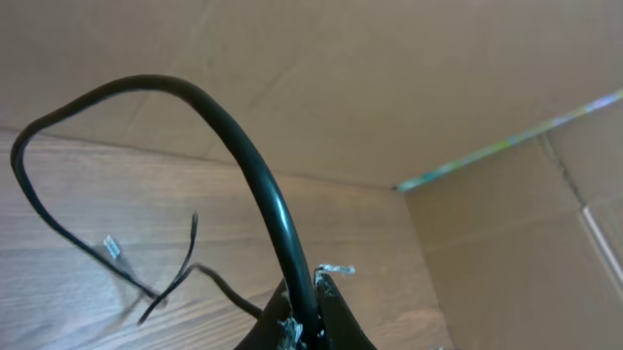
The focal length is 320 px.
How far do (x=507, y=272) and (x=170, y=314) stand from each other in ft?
2.778

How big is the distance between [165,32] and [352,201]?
657 millimetres

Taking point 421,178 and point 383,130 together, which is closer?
point 383,130

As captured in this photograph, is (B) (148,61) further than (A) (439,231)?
No

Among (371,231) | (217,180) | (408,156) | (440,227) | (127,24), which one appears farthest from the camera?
(440,227)

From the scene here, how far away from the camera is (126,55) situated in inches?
14.28

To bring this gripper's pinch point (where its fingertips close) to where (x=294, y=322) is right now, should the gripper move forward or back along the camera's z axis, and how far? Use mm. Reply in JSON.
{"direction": "back", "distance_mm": 28}

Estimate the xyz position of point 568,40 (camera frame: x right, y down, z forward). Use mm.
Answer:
(413, -219, 504)

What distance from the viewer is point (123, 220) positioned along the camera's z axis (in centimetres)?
47.5

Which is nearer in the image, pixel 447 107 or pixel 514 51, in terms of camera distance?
pixel 514 51

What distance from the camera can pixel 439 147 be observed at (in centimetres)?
81.3

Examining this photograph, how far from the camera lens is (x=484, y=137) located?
81.1cm

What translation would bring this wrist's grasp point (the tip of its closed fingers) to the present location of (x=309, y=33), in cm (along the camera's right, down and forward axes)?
(-0.3, -21.1, 29.7)

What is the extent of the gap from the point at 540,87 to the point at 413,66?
33.3cm

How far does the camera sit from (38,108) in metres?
0.405

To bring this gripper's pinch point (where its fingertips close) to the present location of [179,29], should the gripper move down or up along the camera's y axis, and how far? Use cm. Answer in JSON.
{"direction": "up", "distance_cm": 19.6}

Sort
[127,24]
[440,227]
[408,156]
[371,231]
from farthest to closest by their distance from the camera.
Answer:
1. [440,227]
2. [371,231]
3. [408,156]
4. [127,24]

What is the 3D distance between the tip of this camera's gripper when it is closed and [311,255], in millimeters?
623

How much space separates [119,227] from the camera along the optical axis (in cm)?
46.7

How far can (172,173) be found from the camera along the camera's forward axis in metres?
0.560

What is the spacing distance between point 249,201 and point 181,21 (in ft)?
1.251

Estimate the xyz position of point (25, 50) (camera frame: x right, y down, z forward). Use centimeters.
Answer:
(-30.1, -13.2, 32.9)

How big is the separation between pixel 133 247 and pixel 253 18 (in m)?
0.366

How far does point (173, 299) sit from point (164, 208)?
0.147 metres

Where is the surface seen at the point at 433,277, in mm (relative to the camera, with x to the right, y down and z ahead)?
(387, 326, 1006)

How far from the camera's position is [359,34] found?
411 mm

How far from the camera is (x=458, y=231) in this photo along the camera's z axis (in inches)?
38.14
